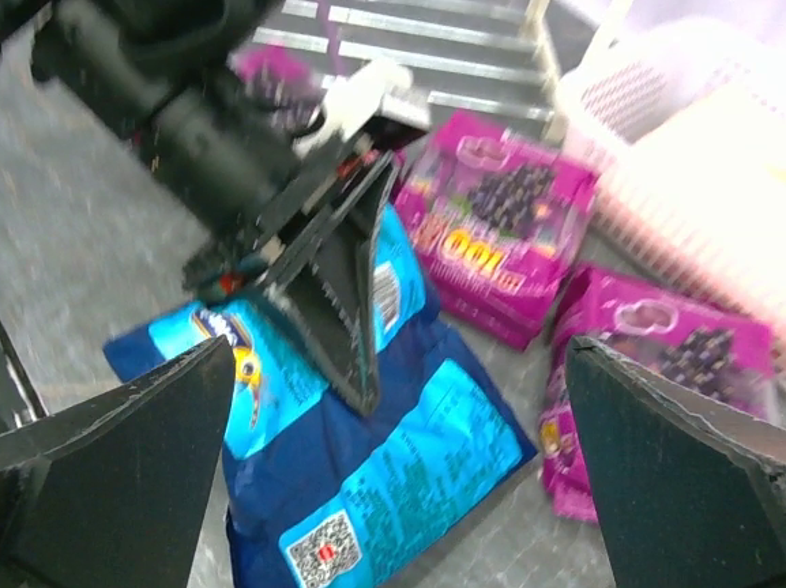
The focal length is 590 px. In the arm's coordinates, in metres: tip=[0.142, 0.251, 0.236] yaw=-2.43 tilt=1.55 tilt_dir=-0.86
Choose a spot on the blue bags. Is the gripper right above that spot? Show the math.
Blue bags: at (402, 459)
Spot straight below the gripper: (341, 516)
Gap right in the image ≈ 0.027 m
Gap up in the image ≈ 0.028 m
Image right, in the arm's axes = (cos(yaw), sin(yaw)) = (cos(-2.43), sin(-2.43)) = (-0.757, -0.653)
Image up, in the arm's axes = (-sin(yaw), cos(yaw)) = (0.653, -0.757)
Move = gap right × image right + gap up × image up = 0.027 × (-0.757, -0.653) + 0.028 × (0.653, -0.757) = (-0.002, -0.039) m
New position = tip + move = (0.142, 0.251) + (-0.002, -0.039) = (0.140, 0.212) m
Length of the move = √((-0.002)² + (-0.039)²) = 0.039 m
Lined up (within 0.02 m)? 0.039 ≥ 0.02, so no
